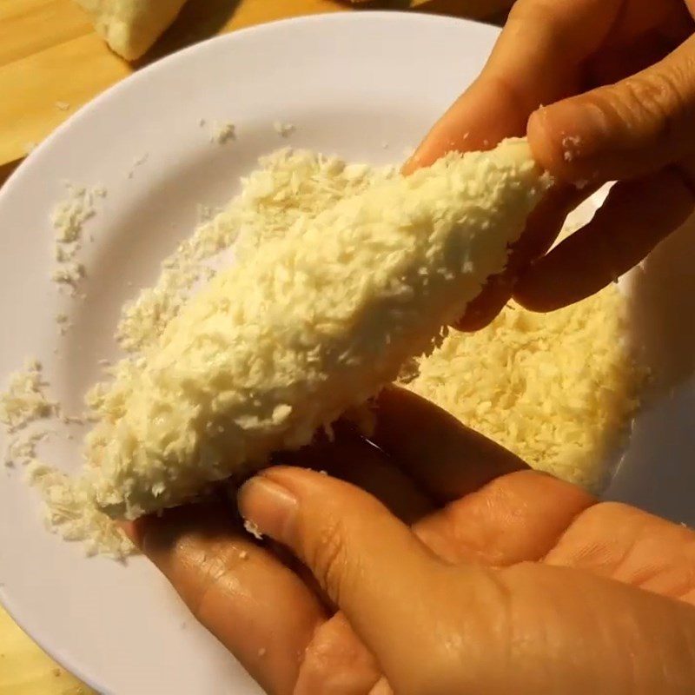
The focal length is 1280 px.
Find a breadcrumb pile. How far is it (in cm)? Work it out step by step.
Pixel: (544, 384)
Opposite edges: (417, 370), (638, 396)
Apparent span = √((638 - 417)² + (396 - 370)²) = 223 px
Real span ≈ 6.3 cm
Distance from the camera = focal length · real span / apparent span = 1280 · 6.3 / 223 = 36.2 cm
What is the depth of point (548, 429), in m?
0.357
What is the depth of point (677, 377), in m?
0.363
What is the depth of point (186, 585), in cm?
30.4
